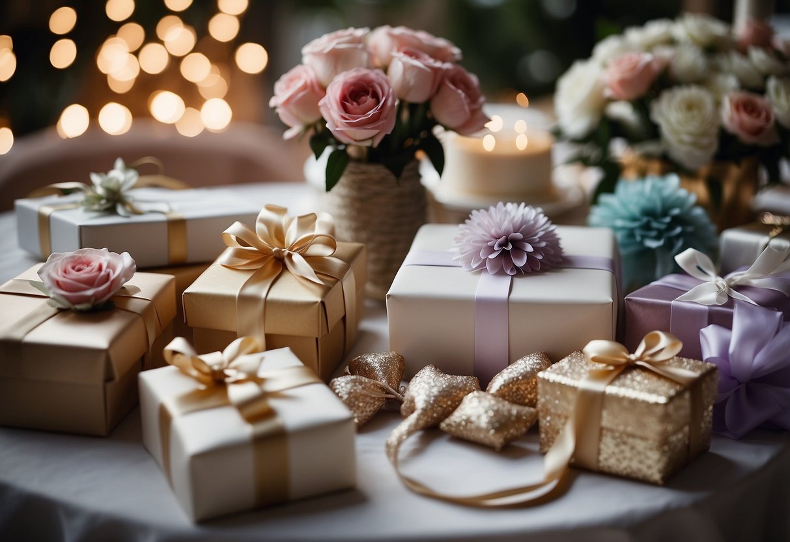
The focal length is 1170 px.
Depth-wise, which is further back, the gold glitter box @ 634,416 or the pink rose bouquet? the pink rose bouquet
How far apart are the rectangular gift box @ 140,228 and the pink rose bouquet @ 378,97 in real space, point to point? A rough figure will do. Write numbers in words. two hundred twenty-three millimetres
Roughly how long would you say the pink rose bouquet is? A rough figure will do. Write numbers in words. one hundred seventy-eight millimetres
